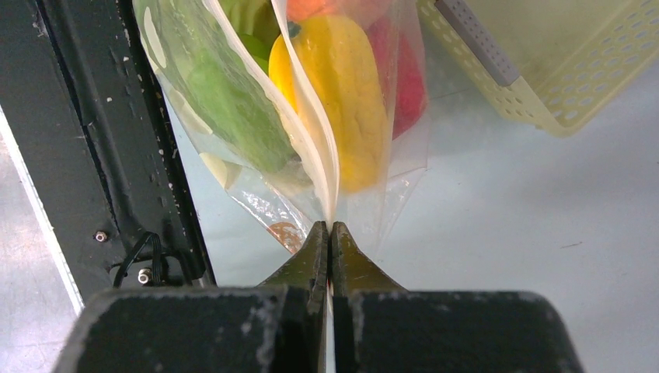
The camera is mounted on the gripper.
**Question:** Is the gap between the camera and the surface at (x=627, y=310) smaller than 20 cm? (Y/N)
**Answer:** N

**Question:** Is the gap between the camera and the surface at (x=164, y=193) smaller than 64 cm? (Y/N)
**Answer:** Y

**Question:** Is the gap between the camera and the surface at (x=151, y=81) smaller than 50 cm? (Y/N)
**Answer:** Y

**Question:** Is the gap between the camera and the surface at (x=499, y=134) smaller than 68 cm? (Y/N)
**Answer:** Y

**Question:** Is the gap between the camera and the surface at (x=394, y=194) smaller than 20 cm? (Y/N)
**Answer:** N

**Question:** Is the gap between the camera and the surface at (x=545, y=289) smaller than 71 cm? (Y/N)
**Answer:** Y

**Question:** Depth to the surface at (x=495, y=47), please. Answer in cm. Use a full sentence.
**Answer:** In camera coordinates, the surface at (x=495, y=47) has a depth of 23 cm.

